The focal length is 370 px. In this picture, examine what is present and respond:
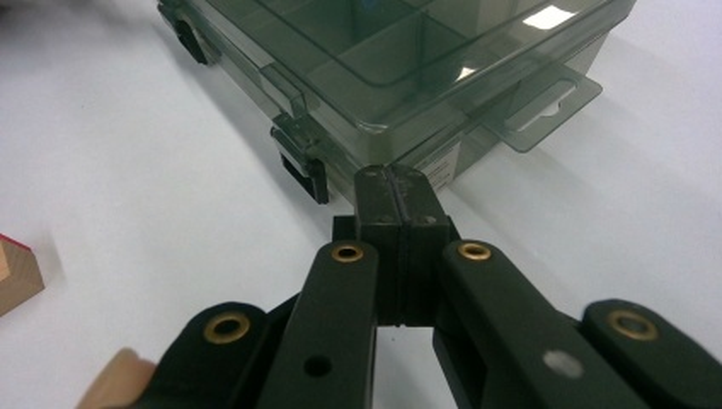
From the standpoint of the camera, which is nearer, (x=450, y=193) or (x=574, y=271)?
(x=574, y=271)

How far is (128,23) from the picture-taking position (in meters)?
0.235

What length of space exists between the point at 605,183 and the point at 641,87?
0.060 metres

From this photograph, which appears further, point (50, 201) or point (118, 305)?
point (50, 201)

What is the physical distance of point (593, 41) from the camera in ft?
0.456

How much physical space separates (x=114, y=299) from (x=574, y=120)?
0.202m

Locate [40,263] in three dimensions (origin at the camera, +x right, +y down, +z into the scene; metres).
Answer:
(-0.130, 0.024, 0.149)

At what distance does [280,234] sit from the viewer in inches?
5.70

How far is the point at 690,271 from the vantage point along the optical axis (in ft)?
0.406

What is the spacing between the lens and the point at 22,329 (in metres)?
0.135

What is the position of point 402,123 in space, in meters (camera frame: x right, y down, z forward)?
(0.012, -0.023, 0.107)

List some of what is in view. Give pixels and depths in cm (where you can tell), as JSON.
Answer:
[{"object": "white table", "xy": [128, 171], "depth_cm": 17.0}, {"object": "black latch", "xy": [305, 174], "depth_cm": 13.2}, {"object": "smoky clear compartment box", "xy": [409, 58]}, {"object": "wooden block", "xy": [16, 273]}]

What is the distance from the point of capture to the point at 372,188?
92 mm

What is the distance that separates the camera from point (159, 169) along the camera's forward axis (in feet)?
0.552

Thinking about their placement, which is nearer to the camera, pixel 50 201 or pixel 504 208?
pixel 504 208

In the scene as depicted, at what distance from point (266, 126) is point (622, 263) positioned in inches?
6.08

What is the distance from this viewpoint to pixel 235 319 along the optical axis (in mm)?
62

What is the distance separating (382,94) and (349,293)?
0.252 feet
